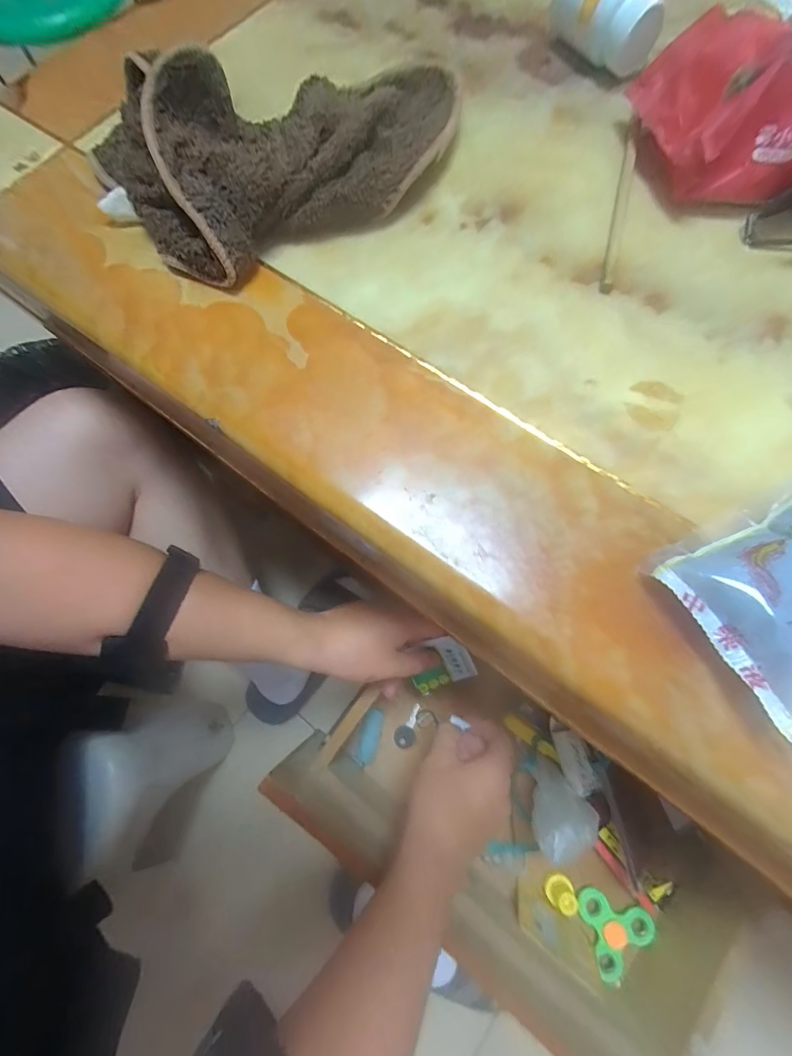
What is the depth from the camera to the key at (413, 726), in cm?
45.3
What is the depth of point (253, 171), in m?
0.227
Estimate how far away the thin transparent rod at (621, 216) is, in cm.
26.2
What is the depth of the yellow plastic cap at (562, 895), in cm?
39.3
